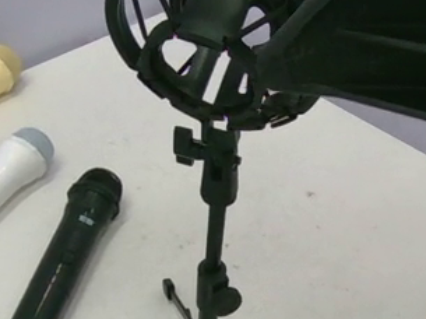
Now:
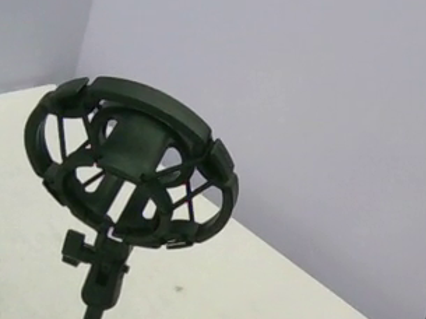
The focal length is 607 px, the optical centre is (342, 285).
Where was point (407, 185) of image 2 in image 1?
out of view
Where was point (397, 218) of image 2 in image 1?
out of view
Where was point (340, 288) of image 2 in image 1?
out of view
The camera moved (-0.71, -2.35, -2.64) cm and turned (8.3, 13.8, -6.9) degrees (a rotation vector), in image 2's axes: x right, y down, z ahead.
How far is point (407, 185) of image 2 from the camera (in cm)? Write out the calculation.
Same point in image 1: out of view, so can't triangulate
Depth by eye ≈ 80.5 cm
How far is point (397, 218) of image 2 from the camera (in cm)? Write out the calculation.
Same point in image 1: out of view, so can't triangulate
Depth by eye ≈ 83.0 cm
